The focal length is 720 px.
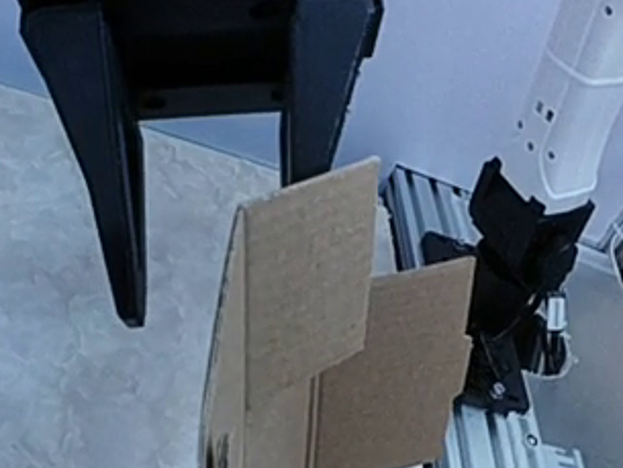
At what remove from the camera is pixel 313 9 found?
167 millimetres

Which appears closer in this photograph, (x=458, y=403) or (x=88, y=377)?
(x=88, y=377)

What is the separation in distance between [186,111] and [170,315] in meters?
0.288

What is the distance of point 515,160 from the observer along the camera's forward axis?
50.4 centimetres

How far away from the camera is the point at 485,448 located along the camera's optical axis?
19.49 inches

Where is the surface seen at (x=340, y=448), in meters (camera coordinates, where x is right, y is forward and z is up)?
(0.012, 0.263, -0.080)

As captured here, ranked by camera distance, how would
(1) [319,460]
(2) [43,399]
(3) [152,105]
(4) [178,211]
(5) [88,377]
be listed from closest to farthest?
(3) [152,105], (1) [319,460], (2) [43,399], (5) [88,377], (4) [178,211]

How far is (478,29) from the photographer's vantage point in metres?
0.679

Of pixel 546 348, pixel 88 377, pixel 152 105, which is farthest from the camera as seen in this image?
pixel 546 348

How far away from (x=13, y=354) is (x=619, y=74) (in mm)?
412

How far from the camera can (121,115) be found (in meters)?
0.171

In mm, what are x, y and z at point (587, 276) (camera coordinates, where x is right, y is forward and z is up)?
(305, 758, -45)

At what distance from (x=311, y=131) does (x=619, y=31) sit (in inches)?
12.60

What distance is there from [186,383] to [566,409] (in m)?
0.320

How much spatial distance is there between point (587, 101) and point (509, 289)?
0.548ft

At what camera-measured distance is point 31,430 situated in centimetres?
36.2

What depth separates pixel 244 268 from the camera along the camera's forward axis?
140mm

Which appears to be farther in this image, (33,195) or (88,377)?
(33,195)

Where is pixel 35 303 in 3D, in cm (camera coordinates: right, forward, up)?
(-17.3, 43.1, -4.4)

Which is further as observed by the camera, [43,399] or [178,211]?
[178,211]

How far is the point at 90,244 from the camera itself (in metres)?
0.495

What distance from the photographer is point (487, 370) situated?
1.761 ft
